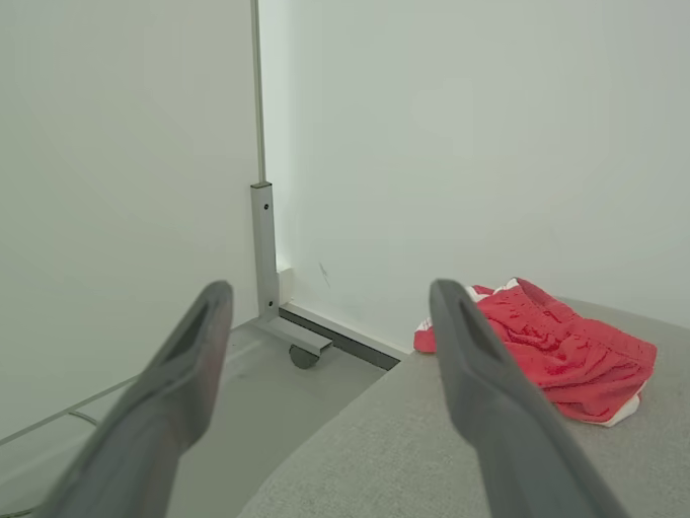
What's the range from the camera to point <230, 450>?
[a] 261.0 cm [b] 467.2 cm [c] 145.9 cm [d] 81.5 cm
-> [d]
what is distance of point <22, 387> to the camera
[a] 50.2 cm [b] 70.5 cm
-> [b]
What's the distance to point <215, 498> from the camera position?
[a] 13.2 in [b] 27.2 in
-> [b]
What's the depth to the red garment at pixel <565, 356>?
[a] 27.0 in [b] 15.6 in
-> [b]
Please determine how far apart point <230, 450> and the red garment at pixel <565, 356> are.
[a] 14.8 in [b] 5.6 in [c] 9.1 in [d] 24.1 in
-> [d]
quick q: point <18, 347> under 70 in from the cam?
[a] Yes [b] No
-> [a]
